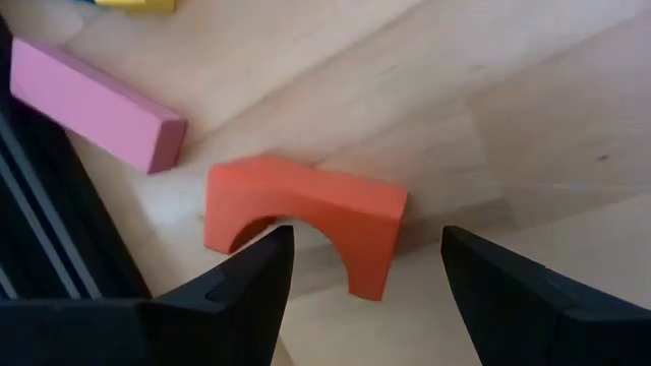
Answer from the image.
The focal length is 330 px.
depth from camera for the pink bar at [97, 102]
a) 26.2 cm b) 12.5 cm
b
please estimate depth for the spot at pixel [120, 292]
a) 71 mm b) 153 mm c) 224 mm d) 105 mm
b
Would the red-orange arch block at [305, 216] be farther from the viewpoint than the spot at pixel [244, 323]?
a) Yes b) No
a
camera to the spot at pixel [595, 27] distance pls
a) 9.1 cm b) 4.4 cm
a
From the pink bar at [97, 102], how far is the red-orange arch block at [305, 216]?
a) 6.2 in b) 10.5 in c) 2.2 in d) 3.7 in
d
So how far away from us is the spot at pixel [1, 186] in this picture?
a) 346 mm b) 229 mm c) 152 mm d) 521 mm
c
